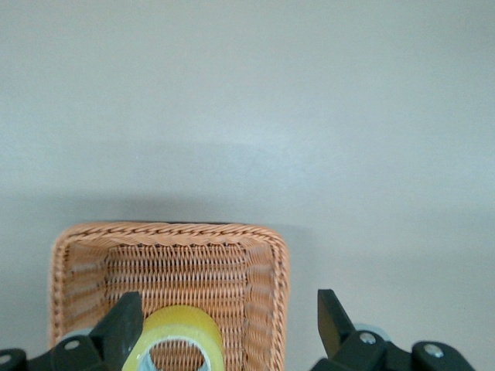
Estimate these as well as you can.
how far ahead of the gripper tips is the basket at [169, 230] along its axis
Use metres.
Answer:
0.146
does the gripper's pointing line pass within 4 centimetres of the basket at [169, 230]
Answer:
no
